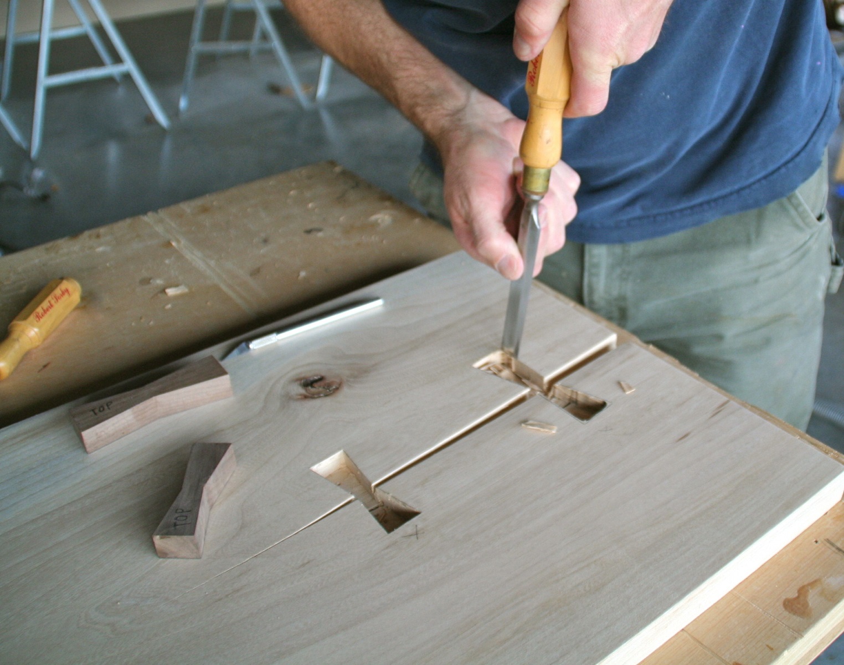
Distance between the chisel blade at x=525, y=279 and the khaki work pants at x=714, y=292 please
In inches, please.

9.8 in

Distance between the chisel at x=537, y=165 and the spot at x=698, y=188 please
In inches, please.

10.0 in

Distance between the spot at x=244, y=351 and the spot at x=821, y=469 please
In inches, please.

16.4 in

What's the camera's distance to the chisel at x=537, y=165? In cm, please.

72.4 cm

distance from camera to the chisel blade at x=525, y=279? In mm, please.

790 mm

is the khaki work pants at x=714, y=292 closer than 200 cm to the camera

Yes

